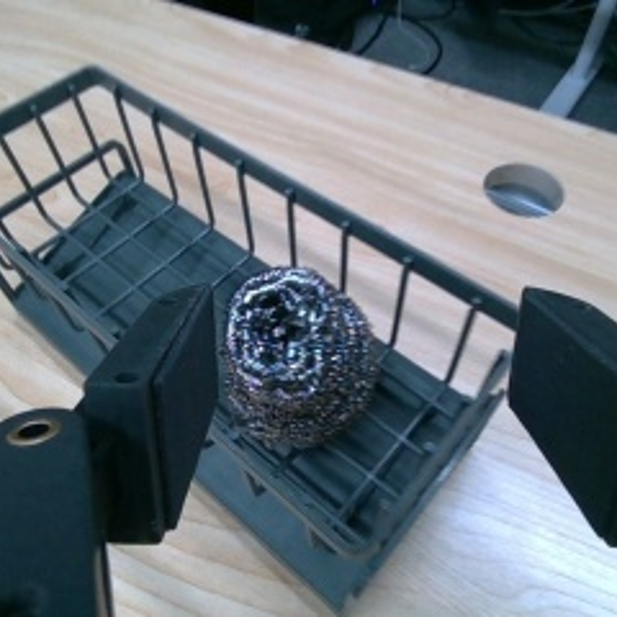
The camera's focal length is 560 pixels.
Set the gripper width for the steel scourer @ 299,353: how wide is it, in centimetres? 5.1 centimetres
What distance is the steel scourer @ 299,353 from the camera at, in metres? 0.172 metres
